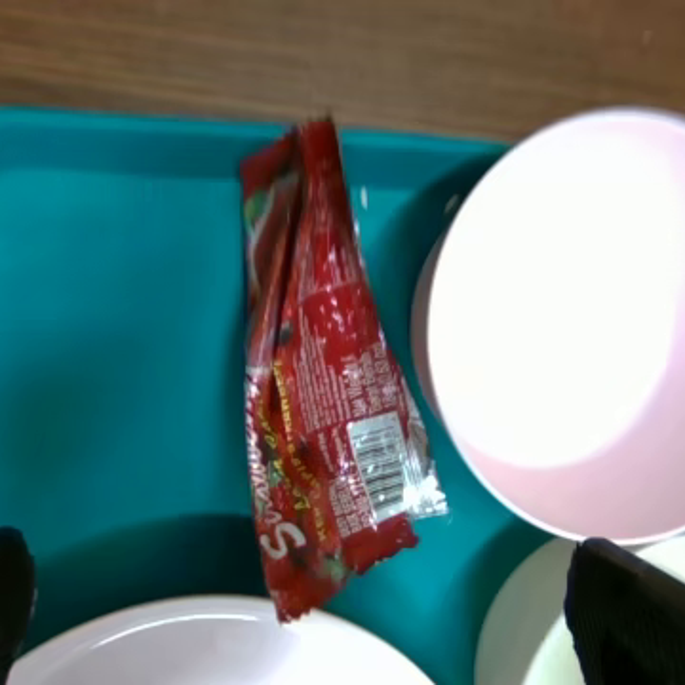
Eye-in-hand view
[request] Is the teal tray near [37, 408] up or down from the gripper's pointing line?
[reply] down
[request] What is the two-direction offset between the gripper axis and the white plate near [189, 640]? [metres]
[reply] 0.03 left, 0.09 down
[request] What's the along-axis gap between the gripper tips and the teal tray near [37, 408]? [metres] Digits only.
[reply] 0.09
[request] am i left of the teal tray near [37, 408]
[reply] No
